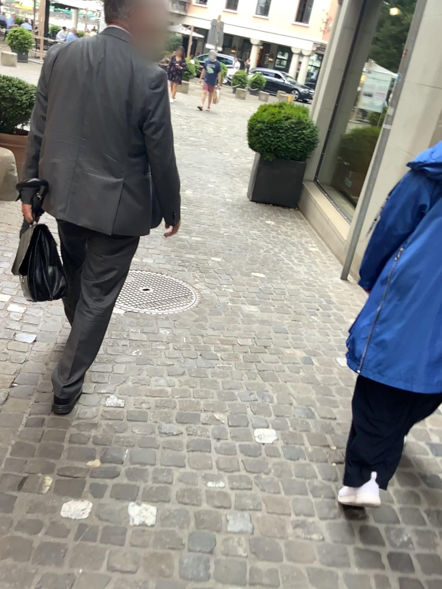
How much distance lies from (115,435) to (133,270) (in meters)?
1.88

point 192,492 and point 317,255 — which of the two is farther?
point 317,255

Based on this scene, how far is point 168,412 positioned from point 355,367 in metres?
0.89

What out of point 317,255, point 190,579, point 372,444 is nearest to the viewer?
point 190,579

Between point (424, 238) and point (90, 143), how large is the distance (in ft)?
3.93

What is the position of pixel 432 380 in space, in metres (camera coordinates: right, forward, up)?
(0.66, 1.65, -0.27)

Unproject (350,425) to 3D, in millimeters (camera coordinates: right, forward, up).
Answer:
(459, 1878, -464)

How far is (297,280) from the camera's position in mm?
4147

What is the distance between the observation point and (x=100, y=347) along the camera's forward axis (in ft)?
8.87

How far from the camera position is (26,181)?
203cm

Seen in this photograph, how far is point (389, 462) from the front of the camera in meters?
1.81

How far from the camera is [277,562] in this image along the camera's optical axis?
5.41ft

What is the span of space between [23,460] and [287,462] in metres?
0.99

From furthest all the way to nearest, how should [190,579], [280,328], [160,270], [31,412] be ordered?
[160,270] > [280,328] > [31,412] > [190,579]

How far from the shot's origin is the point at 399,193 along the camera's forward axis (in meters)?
1.75

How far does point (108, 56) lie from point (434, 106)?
8.18ft

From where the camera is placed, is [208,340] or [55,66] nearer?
[55,66]

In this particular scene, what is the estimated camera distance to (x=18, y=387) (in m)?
2.29

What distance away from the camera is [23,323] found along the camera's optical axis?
280 cm

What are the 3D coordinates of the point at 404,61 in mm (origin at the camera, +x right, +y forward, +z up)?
(1365, 3904, 1730)

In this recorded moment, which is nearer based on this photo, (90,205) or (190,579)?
(190,579)

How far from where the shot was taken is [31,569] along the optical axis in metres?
1.50

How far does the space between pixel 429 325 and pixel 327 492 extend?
79cm
